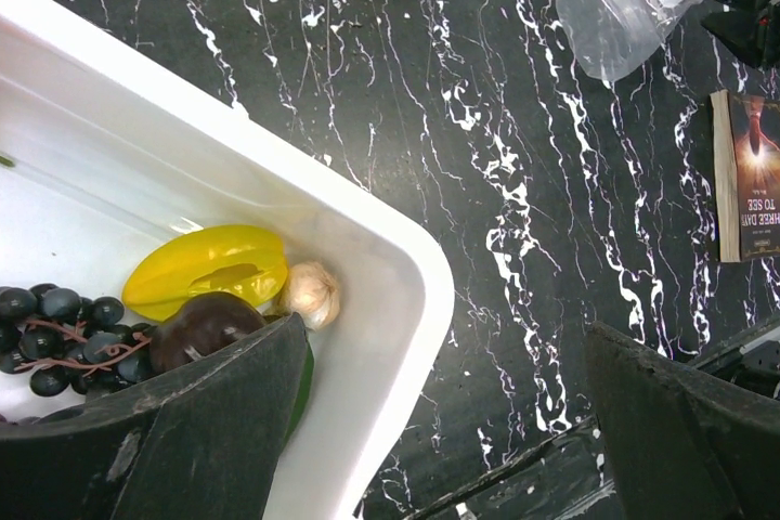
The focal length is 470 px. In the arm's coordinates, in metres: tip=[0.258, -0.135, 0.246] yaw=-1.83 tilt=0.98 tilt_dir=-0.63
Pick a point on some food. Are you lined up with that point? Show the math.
Food: pixel (224, 259)
Going straight down, the gripper lands at: (313, 294)
Error right in the image ≈ -0.056 m
Error up in the image ≈ 0.022 m
Image right, in the arm's axes = (cos(yaw), sin(yaw)) = (cos(-1.83), sin(-1.83)) = (-0.256, -0.967)
Image up, in the arm's axes = (-sin(yaw), cos(yaw)) = (0.967, -0.256)
Move = error right × image right + error up × image up = -0.056 × (-0.256, -0.967) + 0.022 × (0.967, -0.256) = (0.036, 0.049) m
Goal = tip + move = (0.258, -0.135) + (0.036, 0.049) = (0.294, -0.086) m
Length of the move = √(0.036² + 0.049²) = 0.061 m
Lined up (within 0.02 m)? 0.061 ≥ 0.02, so no
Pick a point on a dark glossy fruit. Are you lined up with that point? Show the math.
Dark glossy fruit: pixel (49, 381)
Going straight down, the gripper lands at: (313, 294)
Error right in the image ≈ -0.146 m
Error up in the image ≈ -0.047 m
Image right, in the arm's axes = (cos(yaw), sin(yaw)) = (cos(-1.83), sin(-1.83)) = (-0.256, -0.967)
Image up, in the arm's axes = (-sin(yaw), cos(yaw)) = (0.967, -0.256)
Move = error right × image right + error up × image up = -0.146 × (-0.256, -0.967) + (-0.047) × (0.967, -0.256) = (-0.008, 0.153) m
Goal = tip + move = (0.258, -0.135) + (-0.008, 0.153) = (0.250, 0.018) m
Length of the move = √((-0.008)² + 0.153²) = 0.153 m
Lined up (within 0.02 m)? 0.153 ≥ 0.02, so no
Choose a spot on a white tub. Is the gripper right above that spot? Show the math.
White tub: pixel (144, 163)
Going straight down, the gripper lands at: (313, 294)
Error right in the image ≈ -0.099 m
Error up in the image ≈ 0.082 m
Image right, in the arm's axes = (cos(yaw), sin(yaw)) = (cos(-1.83), sin(-1.83)) = (-0.256, -0.967)
Image up, in the arm's axes = (-sin(yaw), cos(yaw)) = (0.967, -0.256)
Move = error right × image right + error up × image up = -0.099 × (-0.256, -0.967) + 0.082 × (0.967, -0.256) = (0.105, 0.075) m
Goal = tip + move = (0.258, -0.135) + (0.105, 0.075) = (0.363, -0.060) m
Length of the move = √(0.105² + 0.075²) = 0.129 m
Lined up (within 0.02 m)? 0.129 ≥ 0.02, so no
